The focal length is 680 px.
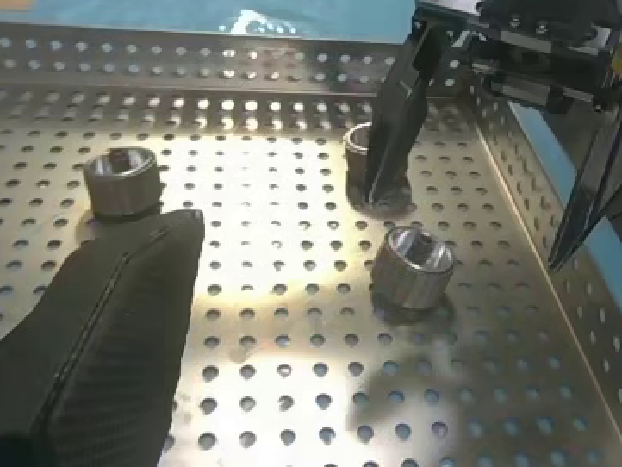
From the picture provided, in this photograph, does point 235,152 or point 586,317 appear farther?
point 235,152

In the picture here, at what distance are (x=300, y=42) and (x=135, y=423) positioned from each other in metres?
0.354

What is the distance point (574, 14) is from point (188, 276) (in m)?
0.209

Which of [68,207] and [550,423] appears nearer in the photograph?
[550,423]

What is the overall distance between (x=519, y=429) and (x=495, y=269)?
0.083m

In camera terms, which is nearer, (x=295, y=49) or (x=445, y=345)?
(x=445, y=345)

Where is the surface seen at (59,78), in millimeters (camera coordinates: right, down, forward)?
(-148, -92, 400)

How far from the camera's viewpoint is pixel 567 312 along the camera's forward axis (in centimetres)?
29.8

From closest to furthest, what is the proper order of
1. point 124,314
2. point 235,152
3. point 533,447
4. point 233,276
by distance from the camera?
point 124,314, point 533,447, point 233,276, point 235,152

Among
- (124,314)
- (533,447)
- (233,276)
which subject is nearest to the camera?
(124,314)

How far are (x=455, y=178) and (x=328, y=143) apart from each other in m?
0.075

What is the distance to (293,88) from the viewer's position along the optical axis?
0.409m

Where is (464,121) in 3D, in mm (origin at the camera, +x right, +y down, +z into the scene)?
(94, -68, 404)

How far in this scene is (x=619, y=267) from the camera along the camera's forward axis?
303 millimetres

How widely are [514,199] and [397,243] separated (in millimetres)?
95

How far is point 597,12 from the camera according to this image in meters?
0.241

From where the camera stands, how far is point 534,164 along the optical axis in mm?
338

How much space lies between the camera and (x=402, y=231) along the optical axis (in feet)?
0.974

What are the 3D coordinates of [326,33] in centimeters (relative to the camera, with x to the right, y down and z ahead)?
(1.1, -14.3, 47.4)

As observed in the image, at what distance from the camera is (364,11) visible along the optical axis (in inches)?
19.84

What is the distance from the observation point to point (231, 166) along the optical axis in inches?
14.16

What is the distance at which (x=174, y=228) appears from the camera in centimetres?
9.3

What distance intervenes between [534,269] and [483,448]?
0.102 metres
